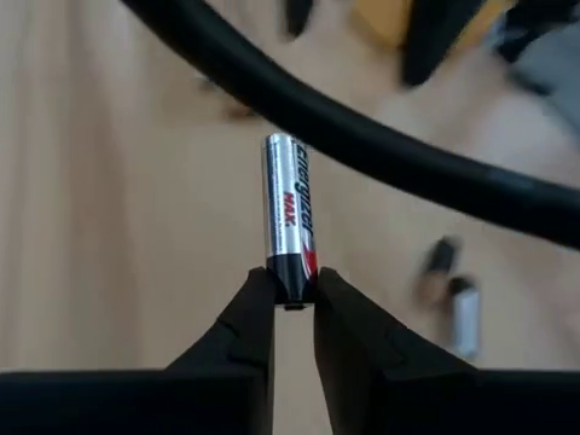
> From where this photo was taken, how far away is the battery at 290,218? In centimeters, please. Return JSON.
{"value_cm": 10.6}
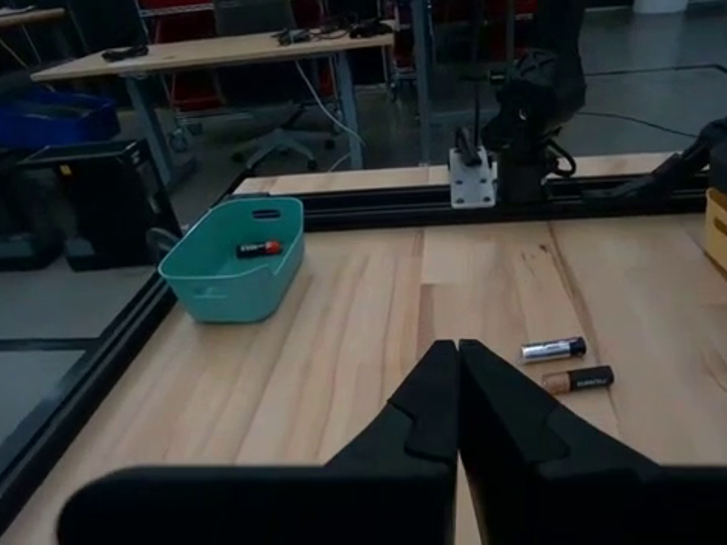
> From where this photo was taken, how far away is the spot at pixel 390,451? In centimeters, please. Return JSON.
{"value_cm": 5.9}
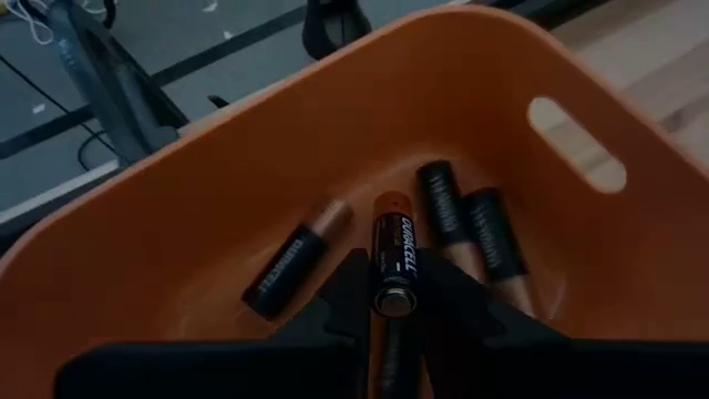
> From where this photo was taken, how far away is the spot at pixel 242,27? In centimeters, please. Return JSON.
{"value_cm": 134.4}
